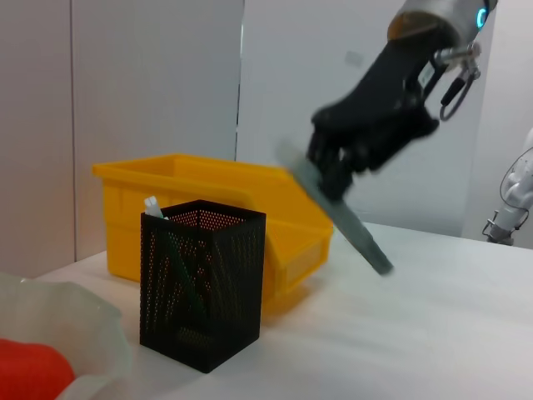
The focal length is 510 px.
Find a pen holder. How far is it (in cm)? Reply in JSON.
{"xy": [201, 286], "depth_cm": 36.4}
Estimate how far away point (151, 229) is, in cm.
37.9
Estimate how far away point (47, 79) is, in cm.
50.4
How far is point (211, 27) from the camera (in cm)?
77.3
